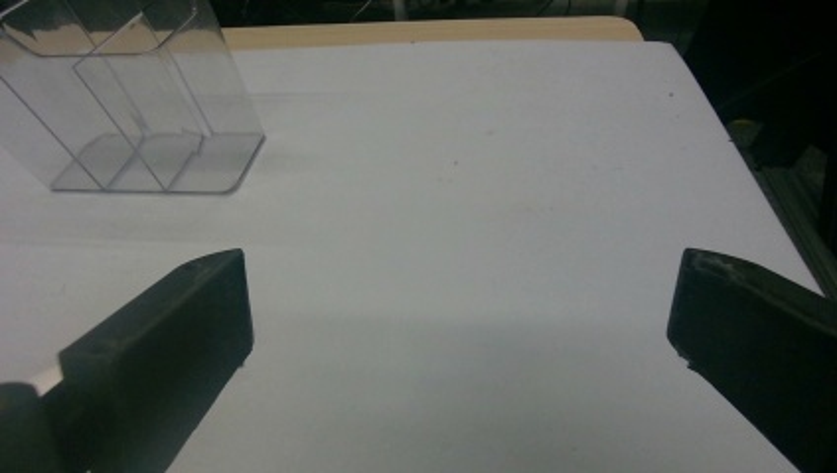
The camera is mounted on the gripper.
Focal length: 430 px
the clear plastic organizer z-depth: 9 inches
